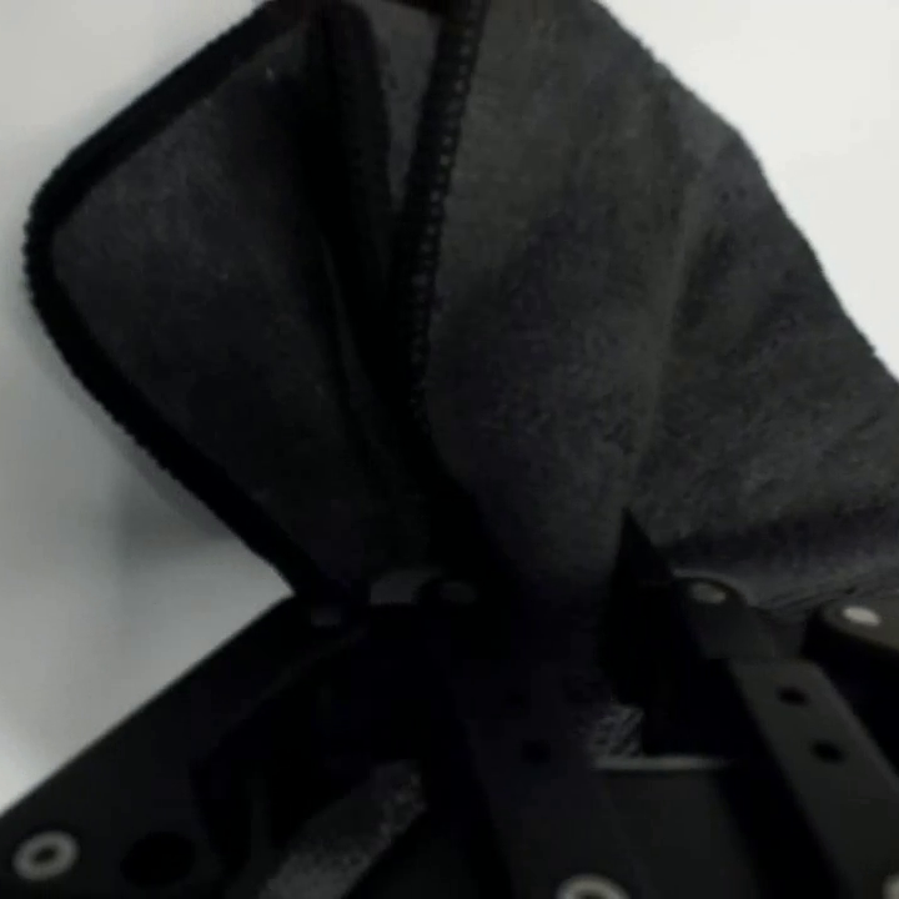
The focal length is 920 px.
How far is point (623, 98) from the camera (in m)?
0.142
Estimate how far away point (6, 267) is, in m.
0.160
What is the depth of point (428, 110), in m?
0.137
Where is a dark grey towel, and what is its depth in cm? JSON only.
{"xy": [631, 363], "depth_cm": 13.5}
